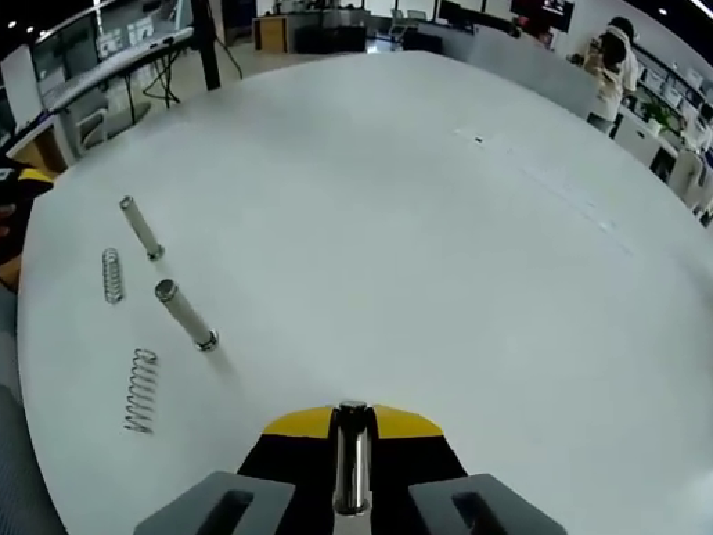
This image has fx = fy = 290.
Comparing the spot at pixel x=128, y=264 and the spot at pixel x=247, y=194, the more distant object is the spot at pixel x=247, y=194.
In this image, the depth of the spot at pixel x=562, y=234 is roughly 0.248 metres.
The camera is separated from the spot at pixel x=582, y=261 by 0.227 metres.
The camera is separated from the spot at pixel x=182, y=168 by 0.284 metres.
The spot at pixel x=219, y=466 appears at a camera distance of 0.117 metres.
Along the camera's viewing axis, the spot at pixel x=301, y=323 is 0.176 metres out.
